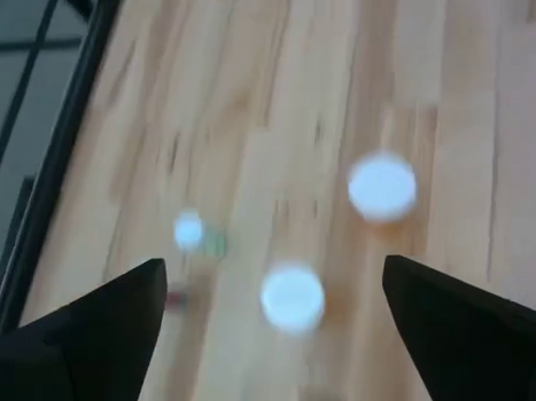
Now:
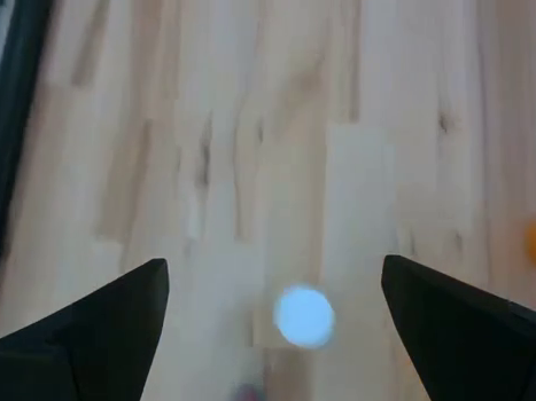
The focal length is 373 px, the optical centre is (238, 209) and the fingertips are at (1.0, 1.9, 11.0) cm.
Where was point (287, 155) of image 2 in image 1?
[221, 152]
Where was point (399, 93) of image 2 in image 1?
[295, 111]
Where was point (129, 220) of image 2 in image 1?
[126, 191]
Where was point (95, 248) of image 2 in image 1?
[105, 208]
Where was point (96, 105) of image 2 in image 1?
[117, 120]
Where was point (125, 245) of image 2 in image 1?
[122, 208]
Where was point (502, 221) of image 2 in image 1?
[345, 192]
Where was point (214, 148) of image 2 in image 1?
[178, 149]
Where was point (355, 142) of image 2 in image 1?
[263, 143]
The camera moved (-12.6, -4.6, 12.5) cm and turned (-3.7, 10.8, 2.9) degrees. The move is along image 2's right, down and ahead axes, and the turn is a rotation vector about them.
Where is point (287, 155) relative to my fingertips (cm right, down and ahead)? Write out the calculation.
Match in image 1: (221, 152)
Lens distortion: small
Corrected for the turn = (221, 152) rotated by (3.7, -10.8, -2.9) degrees = (145, 128)
Shift in x = 145 - 287 = -142 px
Pixels from centre = 145 - 238 = -93 px
Depth = (focal length × move right - pixels from centre × move ahead) / shift = (373 × (-12.6) - (-93) × 12.5) / (-142) = (-4699.8 - (-1162.5)) / (-142) = -3537.3 / (-142) = 24.9 cm
Right of the camera = (x - centre x) × depth / focal length = (287 - 238) × 24.9 / 373 = 3.3 cm
Down from the camera = (y - centre y) × depth / focal length = (155 - 209) × 24.9 / 373 = -3.6 cm
From the fingertips = (right, down, depth) - fingertips = (3.3, -3.6, 24.9) - (1.0, 1.9, 11.0) = (2.3, -5.5, 13.9) cm
Between the fingers? no
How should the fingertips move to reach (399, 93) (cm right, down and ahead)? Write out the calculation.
Match in image 1: (295, 111)
Lens distortion: small
Corrected for the turn = (295, 111) rotated by (3.7, -10.8, -2.9) degrees = (219, 85)
Shift in x = 219 - 399 = -180 px
Pixels from centre = 219 - 238 = -19 px
Depth = (focal length × move right - pixels from centre × move ahead) / shift = (373 × (-12.6) - (-19) × 12.5) / (-180) = (-4699.8 - (-237.5)) / (-180) = -4462.3 / (-180) = 24.8 cm
Right of the camera = (x - centre x) × depth / focal length = (399 - 238) × 24.8 / 373 = 10.7 cm
Down from the camera = (y - centre y) × depth / focal length = (93 - 209) × 24.8 / 373 = -7.7 cm
From the fingertips = (right, down, depth) - fingertips = (10.7, -7.7, 24.8) - (1.0, 1.9, 11.0) = (9.7, -9.6, 13.8) cm
Between the fingers? no
